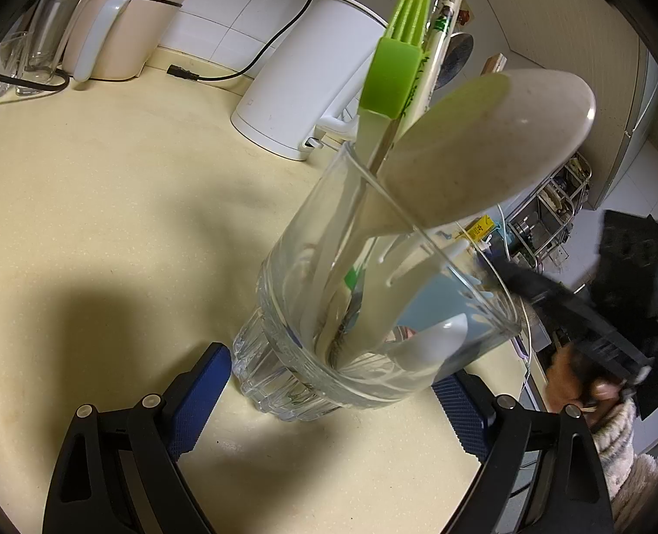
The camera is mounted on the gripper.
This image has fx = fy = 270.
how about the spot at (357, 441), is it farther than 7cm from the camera Yes
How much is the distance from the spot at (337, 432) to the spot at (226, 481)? Estimated: 6.8cm.
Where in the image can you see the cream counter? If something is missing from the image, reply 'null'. (117, 195)
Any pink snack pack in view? No
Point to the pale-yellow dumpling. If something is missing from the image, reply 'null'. null
